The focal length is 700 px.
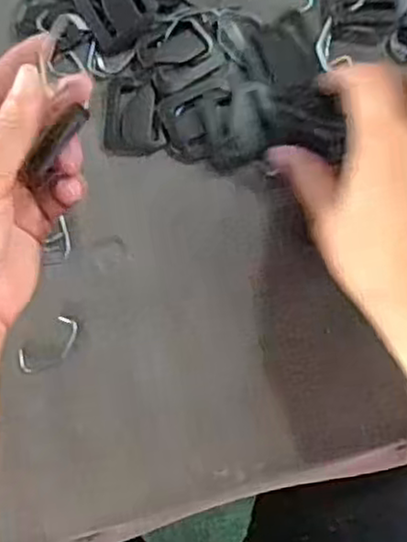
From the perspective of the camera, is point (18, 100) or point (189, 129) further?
point (189, 129)

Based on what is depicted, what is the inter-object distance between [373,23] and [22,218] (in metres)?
0.20

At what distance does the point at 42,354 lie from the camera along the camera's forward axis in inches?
14.07

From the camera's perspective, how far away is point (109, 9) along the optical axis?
1.231 feet

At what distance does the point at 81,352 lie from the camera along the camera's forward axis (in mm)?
359

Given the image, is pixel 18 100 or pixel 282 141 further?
pixel 282 141

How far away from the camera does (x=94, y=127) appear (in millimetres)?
371

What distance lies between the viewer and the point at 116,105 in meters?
0.37

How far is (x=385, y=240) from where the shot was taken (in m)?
0.31

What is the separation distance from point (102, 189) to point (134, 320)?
7.0 centimetres

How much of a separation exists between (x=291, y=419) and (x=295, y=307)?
0.06 metres

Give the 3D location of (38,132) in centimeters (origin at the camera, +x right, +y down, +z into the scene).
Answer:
(-7.1, -5.9, 30.4)

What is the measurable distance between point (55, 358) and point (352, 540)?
0.29m

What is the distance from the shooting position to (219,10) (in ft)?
1.24

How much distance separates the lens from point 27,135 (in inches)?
11.80

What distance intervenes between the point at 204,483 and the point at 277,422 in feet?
0.16

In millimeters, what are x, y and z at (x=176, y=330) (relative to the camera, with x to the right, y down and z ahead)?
(-14, 32, 364)

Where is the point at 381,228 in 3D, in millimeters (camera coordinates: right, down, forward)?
(75, -17, 308)

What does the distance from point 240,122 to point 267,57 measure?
0.04 meters

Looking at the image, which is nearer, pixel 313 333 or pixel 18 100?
pixel 18 100

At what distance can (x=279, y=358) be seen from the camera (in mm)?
368
